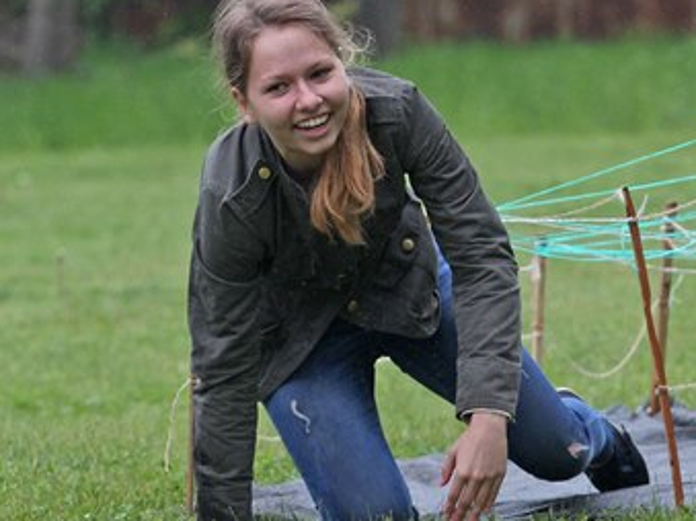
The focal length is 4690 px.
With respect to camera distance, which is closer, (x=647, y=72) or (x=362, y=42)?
(x=362, y=42)

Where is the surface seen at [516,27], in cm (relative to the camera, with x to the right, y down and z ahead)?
(177, -245, 4929)

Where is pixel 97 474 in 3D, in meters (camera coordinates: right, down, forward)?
(-0.84, 0.72, 15.70)

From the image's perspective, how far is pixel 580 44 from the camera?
4800cm

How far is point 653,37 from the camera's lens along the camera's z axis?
1883 inches

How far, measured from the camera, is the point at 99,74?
155 feet

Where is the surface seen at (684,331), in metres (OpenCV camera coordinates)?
(1.57, 0.33, 21.86)

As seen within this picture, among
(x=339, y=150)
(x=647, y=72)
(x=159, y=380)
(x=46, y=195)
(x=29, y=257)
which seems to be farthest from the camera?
(x=647, y=72)

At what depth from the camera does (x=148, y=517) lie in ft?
45.4

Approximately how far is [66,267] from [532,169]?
6651 millimetres

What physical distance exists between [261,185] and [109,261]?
17554 mm

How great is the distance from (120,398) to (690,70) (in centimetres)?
2322

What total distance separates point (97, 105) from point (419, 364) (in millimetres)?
31547

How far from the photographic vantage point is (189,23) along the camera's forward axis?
2003 inches

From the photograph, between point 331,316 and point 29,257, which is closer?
point 331,316

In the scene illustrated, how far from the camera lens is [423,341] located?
12.7m

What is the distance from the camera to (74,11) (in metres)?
49.4

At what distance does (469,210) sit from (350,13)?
35.0m

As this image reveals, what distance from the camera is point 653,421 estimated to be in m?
15.8

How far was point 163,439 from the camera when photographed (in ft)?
57.4

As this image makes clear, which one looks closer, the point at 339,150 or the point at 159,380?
the point at 339,150

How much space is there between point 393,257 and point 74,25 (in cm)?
3584

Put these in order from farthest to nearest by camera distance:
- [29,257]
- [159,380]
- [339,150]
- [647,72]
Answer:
[647,72], [29,257], [159,380], [339,150]
